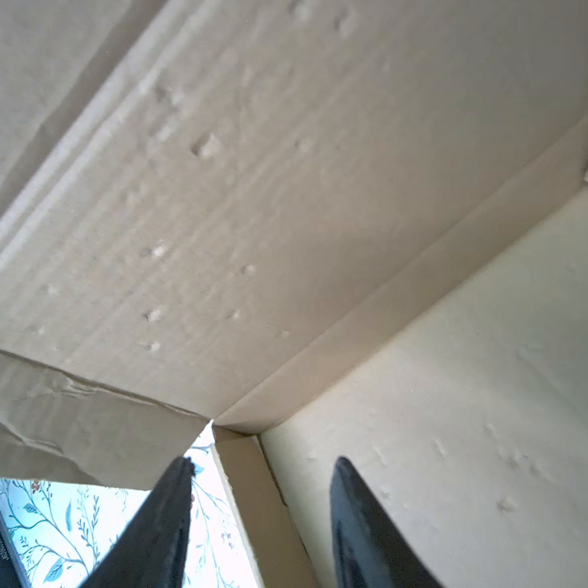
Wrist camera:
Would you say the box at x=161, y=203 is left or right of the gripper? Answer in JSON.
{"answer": "left"}
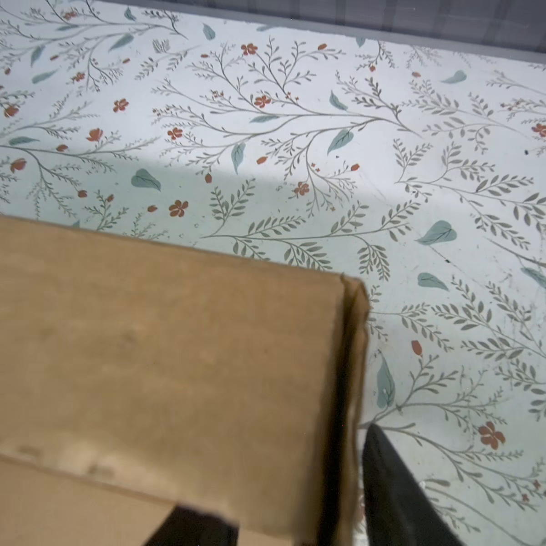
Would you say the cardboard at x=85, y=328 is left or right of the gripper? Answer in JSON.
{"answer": "left"}
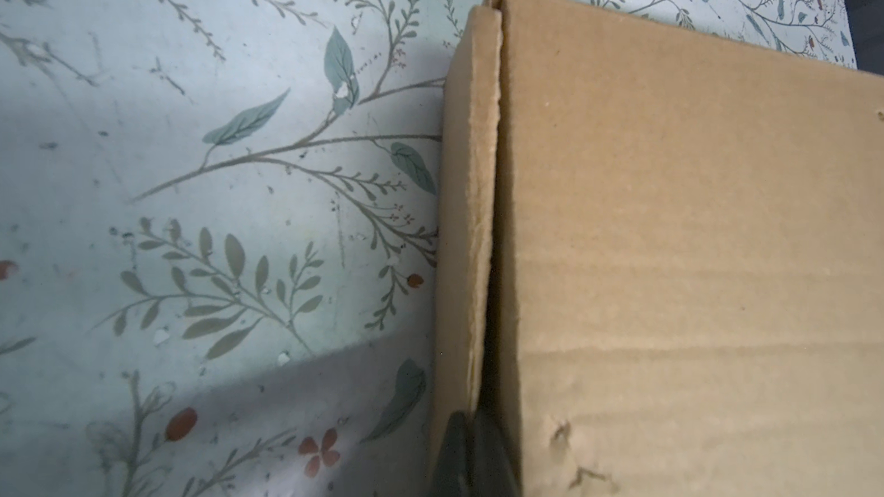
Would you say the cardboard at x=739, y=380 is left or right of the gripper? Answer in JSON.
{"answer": "right"}
